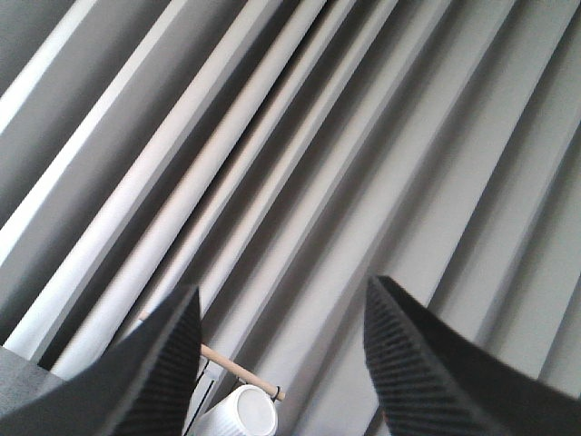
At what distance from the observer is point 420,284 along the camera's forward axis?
87.8cm

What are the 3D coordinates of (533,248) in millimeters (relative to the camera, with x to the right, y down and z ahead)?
(521, 108, 965)

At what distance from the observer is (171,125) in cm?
81.0

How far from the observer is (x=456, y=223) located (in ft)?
2.95

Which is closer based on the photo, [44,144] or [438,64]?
[44,144]

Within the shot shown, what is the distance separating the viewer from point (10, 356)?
69.3 centimetres

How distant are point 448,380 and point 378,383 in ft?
0.13

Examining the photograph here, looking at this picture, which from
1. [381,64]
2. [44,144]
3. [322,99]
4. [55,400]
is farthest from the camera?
[381,64]

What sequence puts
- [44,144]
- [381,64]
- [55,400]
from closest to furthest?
[55,400], [44,144], [381,64]

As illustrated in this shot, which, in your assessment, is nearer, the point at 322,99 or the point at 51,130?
the point at 51,130

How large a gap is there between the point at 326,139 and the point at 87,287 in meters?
0.52

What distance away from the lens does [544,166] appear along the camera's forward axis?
95.8 cm

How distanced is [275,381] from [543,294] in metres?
0.58

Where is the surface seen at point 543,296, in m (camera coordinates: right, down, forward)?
(0.525, 0.205, 0.935)

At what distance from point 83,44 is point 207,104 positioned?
0.794ft

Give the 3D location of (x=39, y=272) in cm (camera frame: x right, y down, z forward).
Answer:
(-42.2, 12.4, 75.4)

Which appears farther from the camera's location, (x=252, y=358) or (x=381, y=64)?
(x=381, y=64)

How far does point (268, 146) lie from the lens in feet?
2.87

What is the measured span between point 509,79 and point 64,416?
3.574 ft

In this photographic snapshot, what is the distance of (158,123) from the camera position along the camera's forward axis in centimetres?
88.0

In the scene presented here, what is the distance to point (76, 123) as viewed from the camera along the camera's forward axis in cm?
83.1

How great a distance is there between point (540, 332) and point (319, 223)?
19.85 inches

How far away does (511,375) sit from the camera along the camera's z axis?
0.241ft
